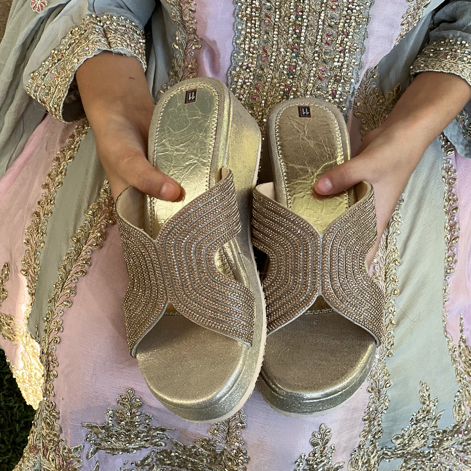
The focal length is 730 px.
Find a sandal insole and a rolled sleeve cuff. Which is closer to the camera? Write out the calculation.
Sandal insole: pixel (312, 330), depth ≈ 44.6 cm
Rolled sleeve cuff: pixel (74, 54), depth ≈ 52.7 cm
Compare the depths: 44.6 < 52.7
Closer to the camera: sandal insole
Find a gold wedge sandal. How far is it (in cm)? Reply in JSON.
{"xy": [196, 257], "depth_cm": 43.3}
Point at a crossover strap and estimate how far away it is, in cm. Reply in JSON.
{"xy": [188, 268], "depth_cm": 43.0}
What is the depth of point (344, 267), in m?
0.437
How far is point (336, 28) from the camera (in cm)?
52.2
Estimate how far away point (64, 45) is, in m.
0.536
